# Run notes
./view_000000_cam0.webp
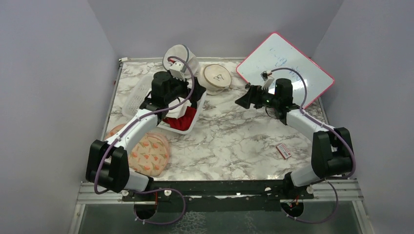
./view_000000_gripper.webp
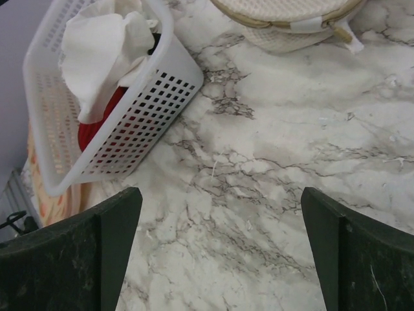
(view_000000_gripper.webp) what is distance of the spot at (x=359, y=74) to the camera Roughly 0.246 meters.
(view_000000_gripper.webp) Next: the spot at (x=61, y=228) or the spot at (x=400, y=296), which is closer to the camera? Going with the spot at (x=400, y=296).
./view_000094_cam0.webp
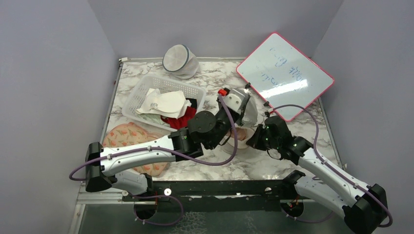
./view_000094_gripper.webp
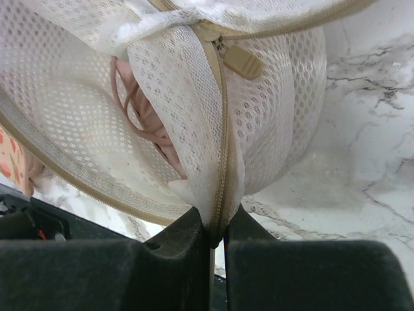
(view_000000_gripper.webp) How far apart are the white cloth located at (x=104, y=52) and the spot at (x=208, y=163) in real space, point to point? 0.193 meters or so.
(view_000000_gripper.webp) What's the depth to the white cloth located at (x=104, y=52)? About 0.366 meters from the camera.
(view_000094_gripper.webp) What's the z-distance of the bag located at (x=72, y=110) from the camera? 0.177 meters from the camera.
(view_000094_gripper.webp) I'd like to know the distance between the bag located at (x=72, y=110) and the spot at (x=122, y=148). Around 0.038 meters, point to point.
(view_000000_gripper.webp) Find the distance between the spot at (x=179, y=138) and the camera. About 0.384 meters from the camera.
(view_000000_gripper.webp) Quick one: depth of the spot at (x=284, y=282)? Maybe 0.252 meters.
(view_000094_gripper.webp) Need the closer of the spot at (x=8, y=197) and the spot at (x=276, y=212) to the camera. The spot at (x=276, y=212) is closest.
